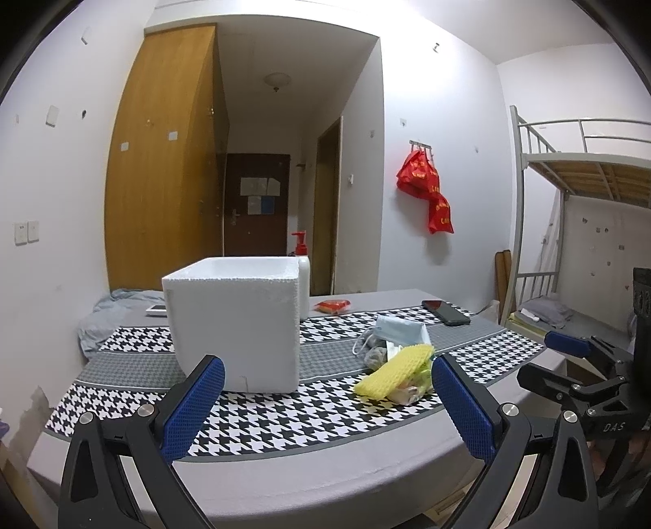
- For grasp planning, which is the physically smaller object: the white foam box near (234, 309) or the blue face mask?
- The blue face mask.
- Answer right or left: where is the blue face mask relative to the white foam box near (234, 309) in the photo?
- Right.
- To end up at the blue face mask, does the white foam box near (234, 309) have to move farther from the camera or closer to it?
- Farther.
